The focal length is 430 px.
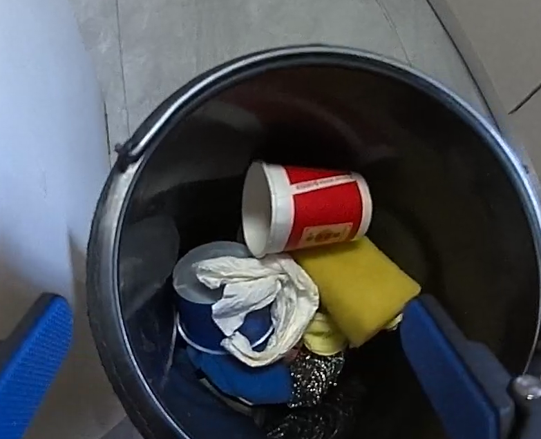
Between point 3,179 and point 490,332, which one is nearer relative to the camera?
point 490,332

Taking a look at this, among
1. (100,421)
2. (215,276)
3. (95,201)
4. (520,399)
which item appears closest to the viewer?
(520,399)

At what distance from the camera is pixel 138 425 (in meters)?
0.152

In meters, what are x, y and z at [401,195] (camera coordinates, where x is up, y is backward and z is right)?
(0.016, -0.306, 0.098)

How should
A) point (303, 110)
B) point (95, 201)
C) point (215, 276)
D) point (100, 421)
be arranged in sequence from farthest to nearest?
point (95, 201)
point (100, 421)
point (215, 276)
point (303, 110)

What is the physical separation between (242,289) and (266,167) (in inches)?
3.35

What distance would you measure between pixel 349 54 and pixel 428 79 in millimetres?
48

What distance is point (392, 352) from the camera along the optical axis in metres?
0.336

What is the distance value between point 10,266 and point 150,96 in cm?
74.8

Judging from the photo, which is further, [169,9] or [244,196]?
[169,9]

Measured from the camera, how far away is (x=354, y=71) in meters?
0.224

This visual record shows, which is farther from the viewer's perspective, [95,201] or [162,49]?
[162,49]

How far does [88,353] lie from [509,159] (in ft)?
1.480

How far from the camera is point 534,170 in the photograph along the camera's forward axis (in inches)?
37.30

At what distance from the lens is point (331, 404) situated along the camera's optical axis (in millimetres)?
329

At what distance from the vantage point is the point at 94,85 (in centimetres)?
80.0

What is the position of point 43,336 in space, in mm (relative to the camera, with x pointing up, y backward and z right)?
(-29, -88, -54)

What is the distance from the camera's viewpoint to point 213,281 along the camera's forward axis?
29.0 centimetres

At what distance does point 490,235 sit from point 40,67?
47.2 centimetres

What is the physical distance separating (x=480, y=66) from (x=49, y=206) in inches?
44.58

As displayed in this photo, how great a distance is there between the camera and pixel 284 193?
26.9 centimetres

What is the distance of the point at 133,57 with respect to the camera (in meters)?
0.959

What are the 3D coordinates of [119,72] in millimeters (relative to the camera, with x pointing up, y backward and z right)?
(359, -942, -367)
